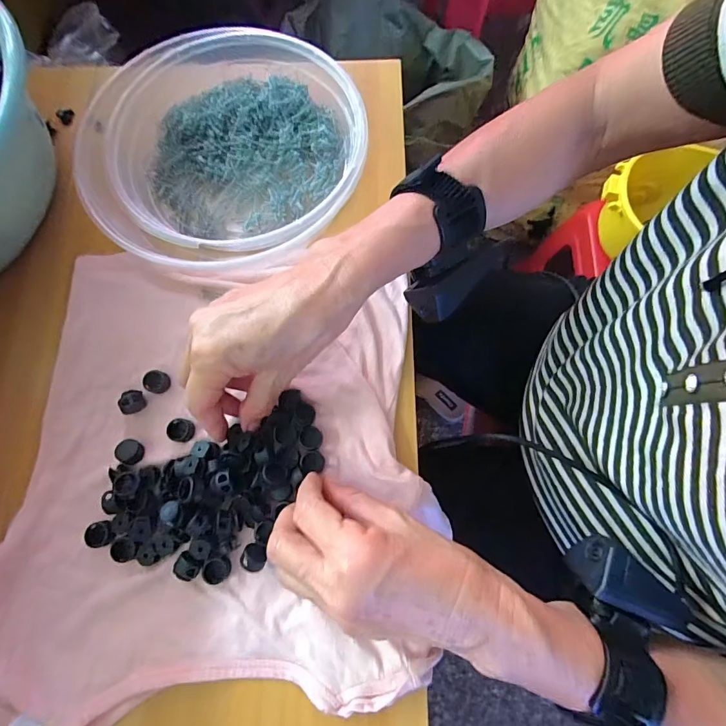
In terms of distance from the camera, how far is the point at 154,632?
0.880ft

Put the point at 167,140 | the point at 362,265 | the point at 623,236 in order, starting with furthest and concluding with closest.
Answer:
1. the point at 623,236
2. the point at 167,140
3. the point at 362,265

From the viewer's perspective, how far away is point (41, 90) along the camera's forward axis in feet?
1.25

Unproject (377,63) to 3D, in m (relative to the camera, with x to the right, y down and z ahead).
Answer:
(0.014, -0.293, 0.398)

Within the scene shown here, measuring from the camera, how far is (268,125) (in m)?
0.35

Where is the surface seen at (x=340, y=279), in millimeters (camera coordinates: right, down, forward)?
(-13, -47, 229)

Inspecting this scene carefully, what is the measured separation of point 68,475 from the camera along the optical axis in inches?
11.61

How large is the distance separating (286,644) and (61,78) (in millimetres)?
531

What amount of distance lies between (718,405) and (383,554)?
181 millimetres

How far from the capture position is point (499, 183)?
253 millimetres

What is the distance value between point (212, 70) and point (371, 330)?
273 mm

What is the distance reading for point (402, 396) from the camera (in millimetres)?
312

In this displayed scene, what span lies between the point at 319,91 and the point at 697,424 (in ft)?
1.22

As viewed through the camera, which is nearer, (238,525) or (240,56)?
(238,525)

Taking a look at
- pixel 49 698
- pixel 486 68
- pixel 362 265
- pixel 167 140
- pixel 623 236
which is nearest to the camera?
pixel 362 265

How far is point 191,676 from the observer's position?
0.853ft

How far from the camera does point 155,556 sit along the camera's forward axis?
27.4 centimetres

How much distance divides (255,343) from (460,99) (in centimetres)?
60.4

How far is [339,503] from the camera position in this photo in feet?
0.83

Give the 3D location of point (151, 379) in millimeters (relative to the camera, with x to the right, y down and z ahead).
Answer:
(-159, 12, 306)

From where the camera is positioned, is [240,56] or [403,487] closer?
[403,487]

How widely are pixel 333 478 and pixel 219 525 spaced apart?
0.269ft

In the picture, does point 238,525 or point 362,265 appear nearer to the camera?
point 362,265
